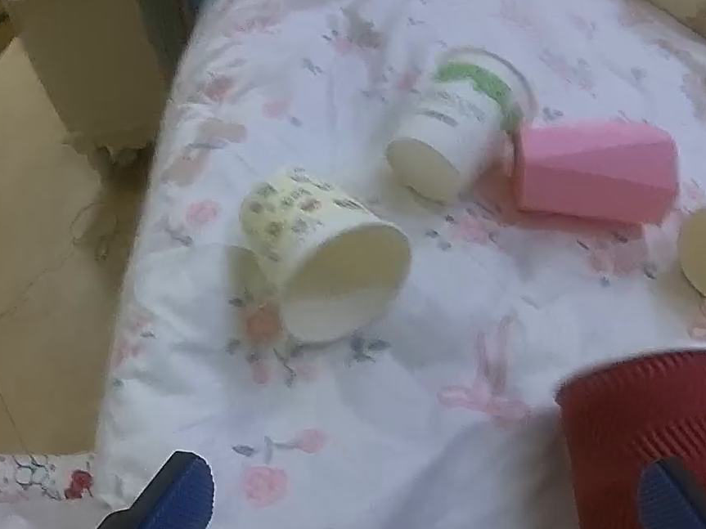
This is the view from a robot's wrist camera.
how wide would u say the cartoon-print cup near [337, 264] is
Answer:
Roughly 58 mm.
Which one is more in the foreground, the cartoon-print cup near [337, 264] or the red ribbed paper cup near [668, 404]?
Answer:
The red ribbed paper cup.
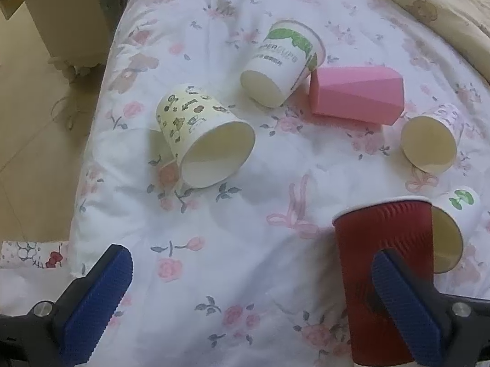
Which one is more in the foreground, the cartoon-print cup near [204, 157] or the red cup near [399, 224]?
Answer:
The red cup.
